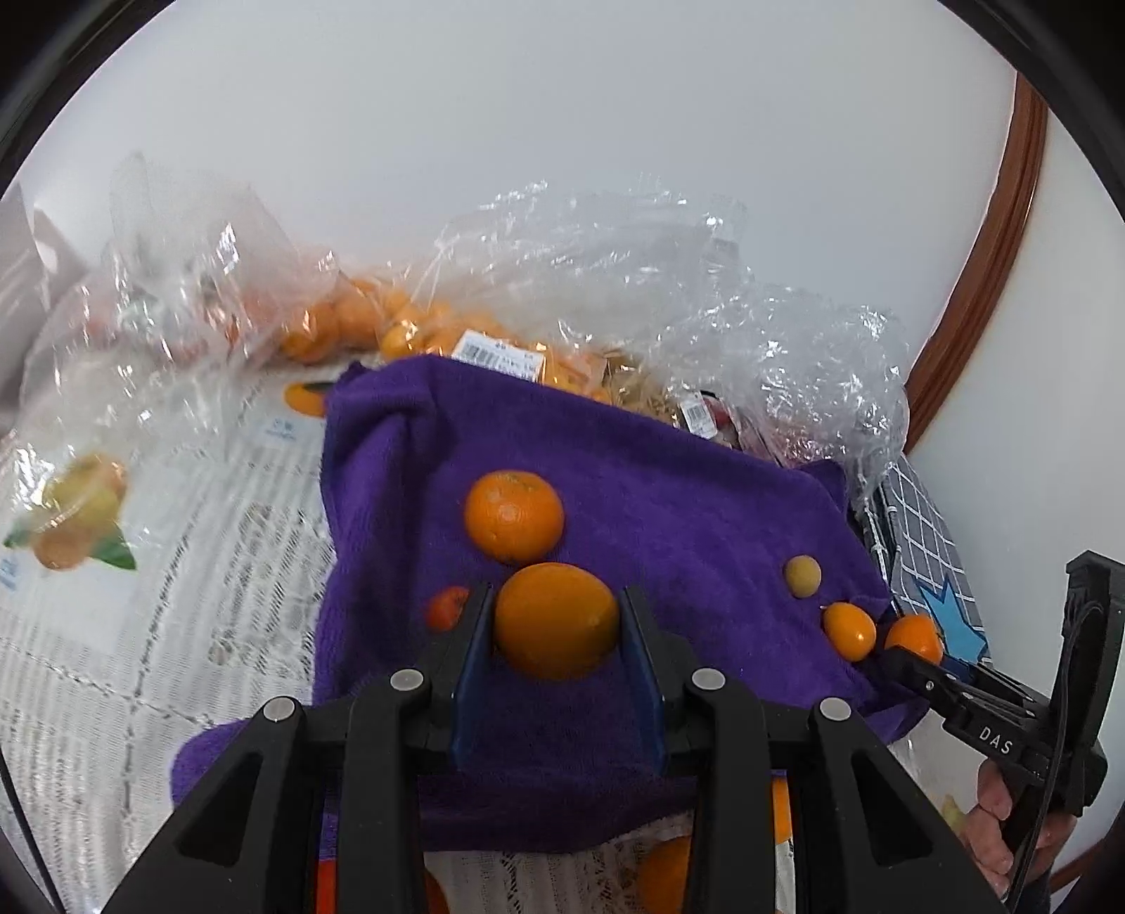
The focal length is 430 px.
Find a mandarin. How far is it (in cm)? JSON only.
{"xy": [515, 517], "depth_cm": 16.7}
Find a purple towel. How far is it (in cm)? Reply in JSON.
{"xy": [633, 486], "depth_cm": 26.3}
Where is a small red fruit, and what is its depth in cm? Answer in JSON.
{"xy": [444, 609], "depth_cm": 13.5}
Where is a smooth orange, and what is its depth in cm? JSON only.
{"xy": [555, 623], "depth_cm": 10.7}
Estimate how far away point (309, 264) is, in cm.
21.1
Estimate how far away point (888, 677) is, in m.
0.179
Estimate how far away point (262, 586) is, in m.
0.130
